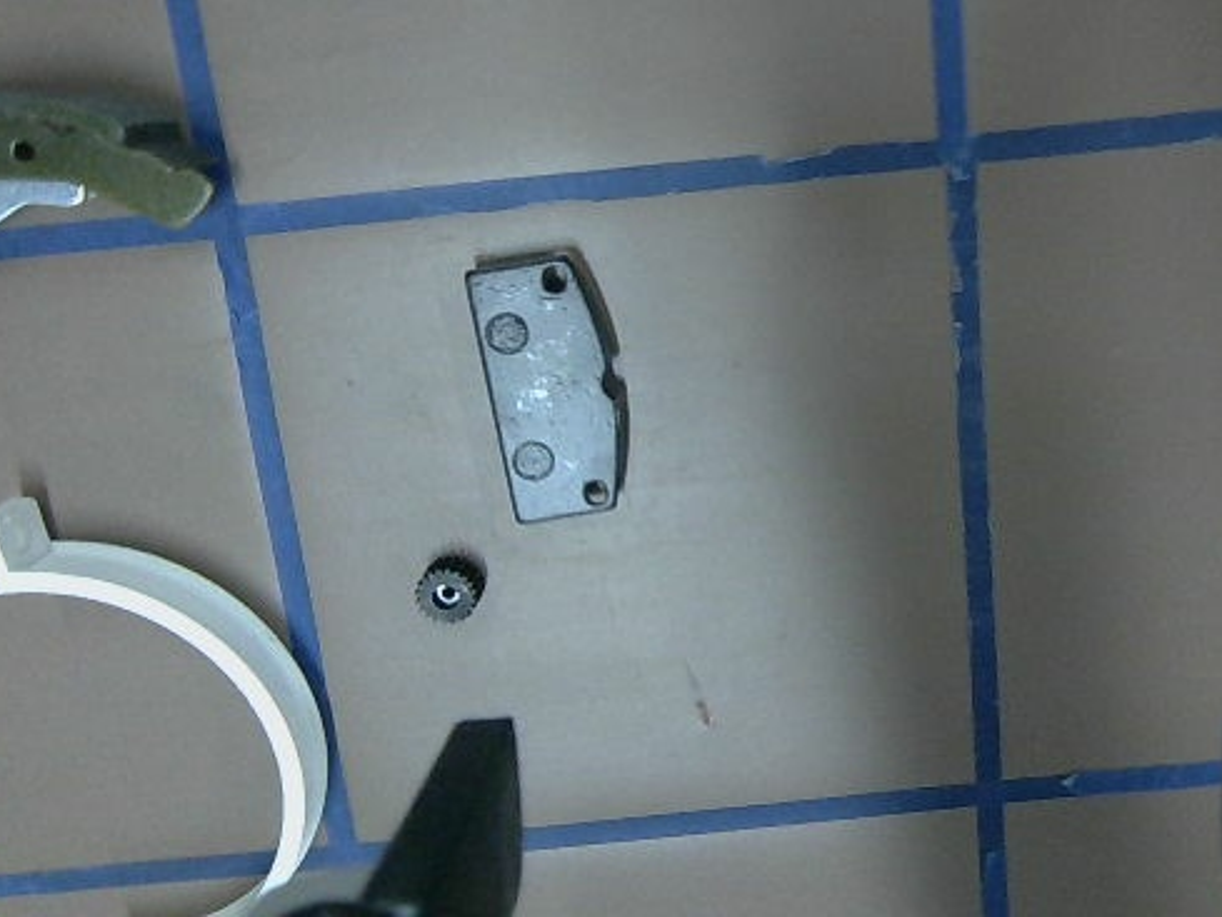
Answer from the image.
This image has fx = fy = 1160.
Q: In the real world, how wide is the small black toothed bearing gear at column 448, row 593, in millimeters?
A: 23 mm
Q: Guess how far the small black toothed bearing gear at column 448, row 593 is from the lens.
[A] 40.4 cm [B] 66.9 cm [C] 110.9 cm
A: A
